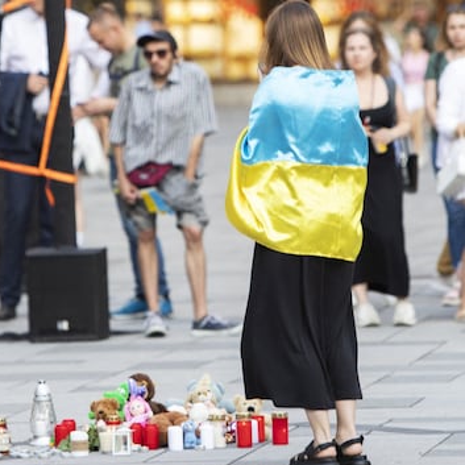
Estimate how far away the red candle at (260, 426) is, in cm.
1482.0
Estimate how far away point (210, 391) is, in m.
15.284
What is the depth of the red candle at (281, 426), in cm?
1460.3
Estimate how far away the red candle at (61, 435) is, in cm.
1484.9
